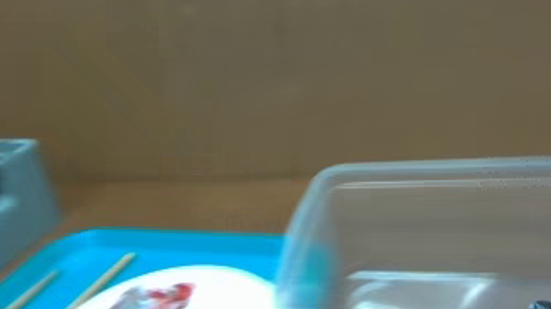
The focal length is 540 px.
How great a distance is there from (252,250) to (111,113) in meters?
0.307

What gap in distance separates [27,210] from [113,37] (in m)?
0.229

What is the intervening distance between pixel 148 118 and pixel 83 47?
4.75 inches

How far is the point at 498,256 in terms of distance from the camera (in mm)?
428

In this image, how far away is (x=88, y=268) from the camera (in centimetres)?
53.0

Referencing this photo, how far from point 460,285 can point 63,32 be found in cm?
54.2

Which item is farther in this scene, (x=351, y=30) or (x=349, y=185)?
(x=351, y=30)

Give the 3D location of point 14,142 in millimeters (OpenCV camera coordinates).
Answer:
(-312, -14, 629)

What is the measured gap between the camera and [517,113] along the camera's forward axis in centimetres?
57.4

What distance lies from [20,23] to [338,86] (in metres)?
0.417

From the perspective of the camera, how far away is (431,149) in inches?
24.17

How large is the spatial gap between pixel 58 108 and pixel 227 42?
10.47 inches

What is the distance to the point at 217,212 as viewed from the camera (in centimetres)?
61.1

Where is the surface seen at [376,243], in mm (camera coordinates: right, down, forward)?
(82, 73, 446)

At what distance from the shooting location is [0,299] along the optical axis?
1.589ft

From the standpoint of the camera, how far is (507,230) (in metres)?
0.417

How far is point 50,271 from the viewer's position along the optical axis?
1.740 ft

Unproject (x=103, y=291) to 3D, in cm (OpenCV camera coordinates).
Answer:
(-15.6, 12.4, 48.7)

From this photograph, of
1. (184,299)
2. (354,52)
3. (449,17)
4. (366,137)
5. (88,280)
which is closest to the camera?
(184,299)

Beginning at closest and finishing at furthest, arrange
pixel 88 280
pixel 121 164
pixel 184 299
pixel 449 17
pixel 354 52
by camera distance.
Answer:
pixel 184 299 → pixel 88 280 → pixel 449 17 → pixel 354 52 → pixel 121 164

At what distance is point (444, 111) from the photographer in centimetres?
59.2

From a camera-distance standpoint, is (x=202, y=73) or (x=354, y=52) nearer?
(x=354, y=52)

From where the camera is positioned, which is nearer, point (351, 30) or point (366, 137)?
point (351, 30)
